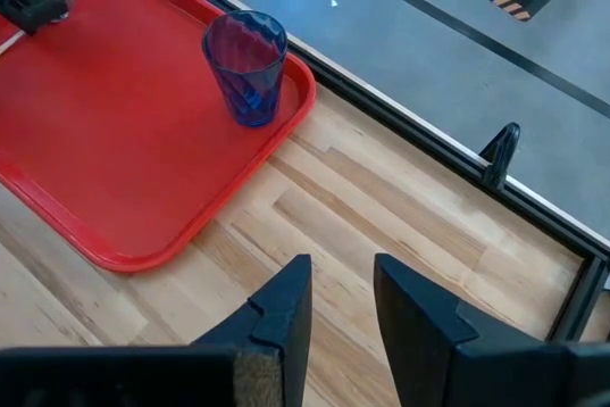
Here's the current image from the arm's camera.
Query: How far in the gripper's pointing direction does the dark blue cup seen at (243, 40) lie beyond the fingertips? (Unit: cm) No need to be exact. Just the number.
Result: 37
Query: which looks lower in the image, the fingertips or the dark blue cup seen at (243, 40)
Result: the fingertips
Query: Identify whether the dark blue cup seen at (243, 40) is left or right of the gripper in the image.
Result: left
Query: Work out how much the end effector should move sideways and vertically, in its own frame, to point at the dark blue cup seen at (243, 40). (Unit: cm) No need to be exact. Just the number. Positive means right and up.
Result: [-9, 9]
